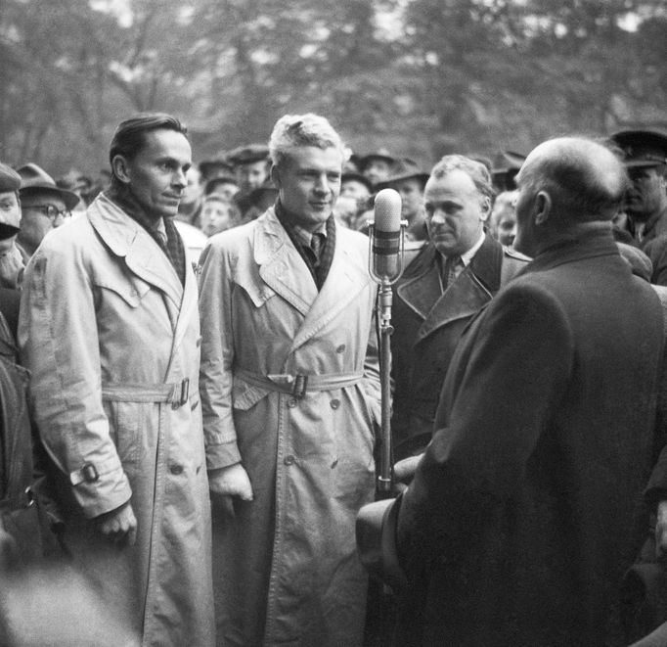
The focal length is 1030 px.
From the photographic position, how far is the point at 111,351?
384cm

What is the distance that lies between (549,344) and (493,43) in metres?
14.2

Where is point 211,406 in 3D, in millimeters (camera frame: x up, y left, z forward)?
(-345, 506, 4293)

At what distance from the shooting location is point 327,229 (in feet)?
15.0

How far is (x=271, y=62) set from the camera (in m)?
17.1

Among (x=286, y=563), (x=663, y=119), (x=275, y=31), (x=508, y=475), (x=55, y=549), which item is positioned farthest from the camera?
(x=275, y=31)

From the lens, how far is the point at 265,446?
4355 mm

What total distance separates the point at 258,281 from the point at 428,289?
90 centimetres

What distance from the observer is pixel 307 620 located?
4379 mm

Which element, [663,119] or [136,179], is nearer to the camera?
[136,179]

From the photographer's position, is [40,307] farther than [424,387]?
No

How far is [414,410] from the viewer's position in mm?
4613

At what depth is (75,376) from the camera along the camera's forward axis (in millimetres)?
3695

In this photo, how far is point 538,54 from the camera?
15.5 m

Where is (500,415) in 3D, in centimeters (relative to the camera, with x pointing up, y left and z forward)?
(-23, -41, 253)

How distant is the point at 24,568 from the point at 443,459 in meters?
1.46

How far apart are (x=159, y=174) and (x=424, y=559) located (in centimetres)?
198

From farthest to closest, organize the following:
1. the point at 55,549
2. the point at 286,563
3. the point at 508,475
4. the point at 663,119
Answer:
1. the point at 663,119
2. the point at 286,563
3. the point at 55,549
4. the point at 508,475

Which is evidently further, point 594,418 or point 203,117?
point 203,117

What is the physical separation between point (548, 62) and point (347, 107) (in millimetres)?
3225

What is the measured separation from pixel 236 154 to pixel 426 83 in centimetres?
682

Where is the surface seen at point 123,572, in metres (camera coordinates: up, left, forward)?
(-0.94, 0.80, 3.92)

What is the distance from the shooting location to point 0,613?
2.97m
